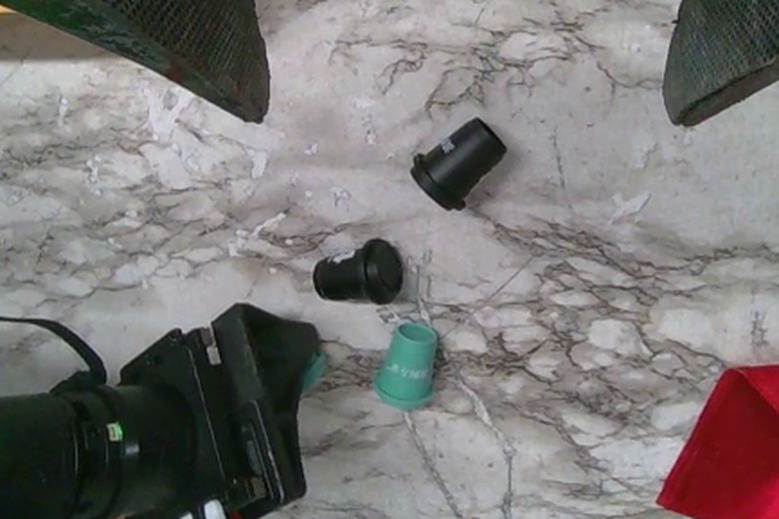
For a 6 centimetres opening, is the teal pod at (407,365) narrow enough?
Yes.
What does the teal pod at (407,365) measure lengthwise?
4.9 centimetres.
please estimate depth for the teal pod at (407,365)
39.9 centimetres.
